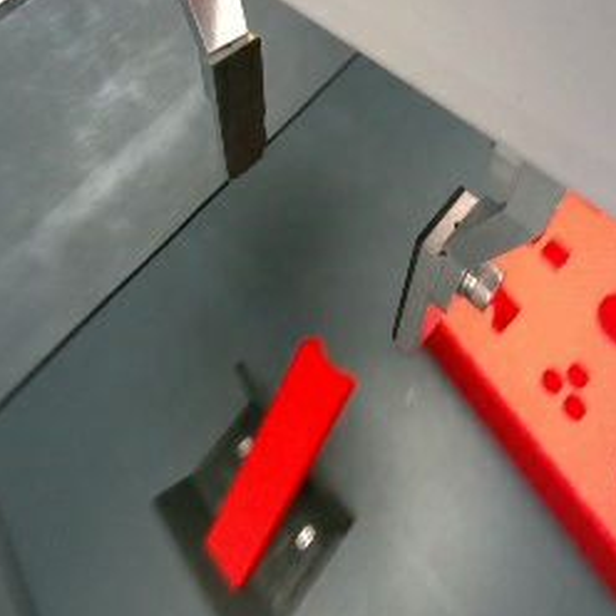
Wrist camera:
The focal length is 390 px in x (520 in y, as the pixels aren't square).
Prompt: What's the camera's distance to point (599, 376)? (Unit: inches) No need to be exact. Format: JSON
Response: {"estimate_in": 12}

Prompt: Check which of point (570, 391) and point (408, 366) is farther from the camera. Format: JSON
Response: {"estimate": "point (408, 366)"}

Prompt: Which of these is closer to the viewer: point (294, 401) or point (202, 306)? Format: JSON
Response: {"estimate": "point (294, 401)"}

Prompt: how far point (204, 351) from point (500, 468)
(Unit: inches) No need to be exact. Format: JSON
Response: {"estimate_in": 11}

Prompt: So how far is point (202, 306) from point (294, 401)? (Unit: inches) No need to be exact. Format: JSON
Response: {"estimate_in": 7}

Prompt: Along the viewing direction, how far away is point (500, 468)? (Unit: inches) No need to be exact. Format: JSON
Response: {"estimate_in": 13}

